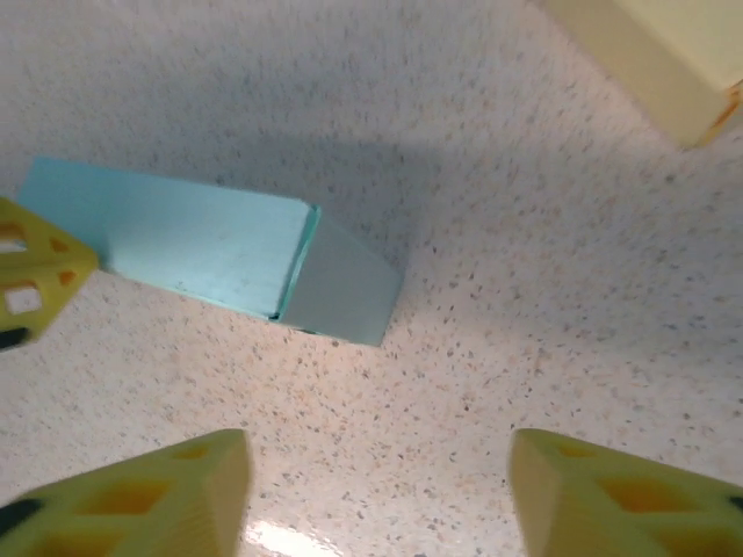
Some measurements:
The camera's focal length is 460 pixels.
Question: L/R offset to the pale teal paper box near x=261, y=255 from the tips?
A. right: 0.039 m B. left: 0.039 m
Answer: B

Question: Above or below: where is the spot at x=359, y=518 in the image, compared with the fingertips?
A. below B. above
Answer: A

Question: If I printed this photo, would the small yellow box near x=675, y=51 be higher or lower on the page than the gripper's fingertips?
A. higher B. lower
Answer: A

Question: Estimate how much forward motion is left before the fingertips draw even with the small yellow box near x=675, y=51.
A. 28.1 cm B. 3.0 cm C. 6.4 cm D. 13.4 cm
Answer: D

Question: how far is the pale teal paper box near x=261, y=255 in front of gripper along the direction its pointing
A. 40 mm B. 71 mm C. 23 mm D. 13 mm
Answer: B

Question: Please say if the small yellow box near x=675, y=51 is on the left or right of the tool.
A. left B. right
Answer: B

